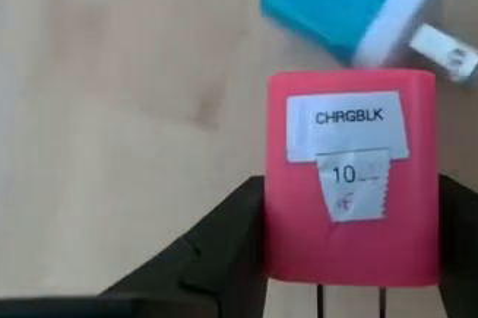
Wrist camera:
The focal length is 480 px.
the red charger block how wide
1.3 inches.
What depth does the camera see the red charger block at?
3.4 inches.
